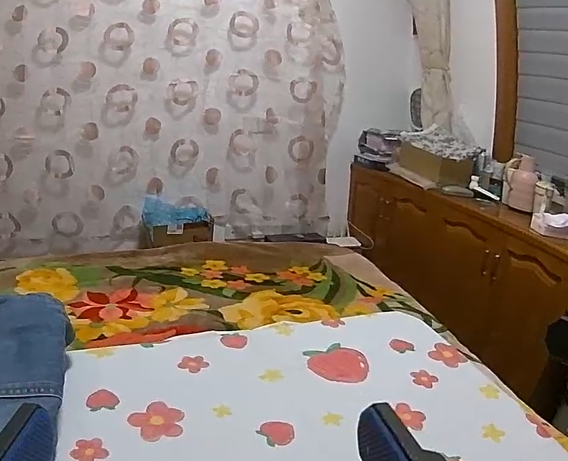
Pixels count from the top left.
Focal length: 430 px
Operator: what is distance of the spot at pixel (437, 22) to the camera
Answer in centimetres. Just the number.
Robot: 205.1
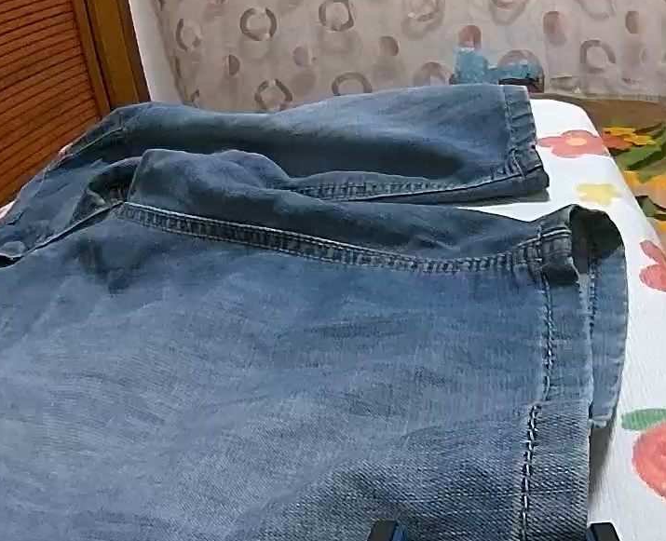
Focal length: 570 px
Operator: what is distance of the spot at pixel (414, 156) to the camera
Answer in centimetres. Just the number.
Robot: 27.6
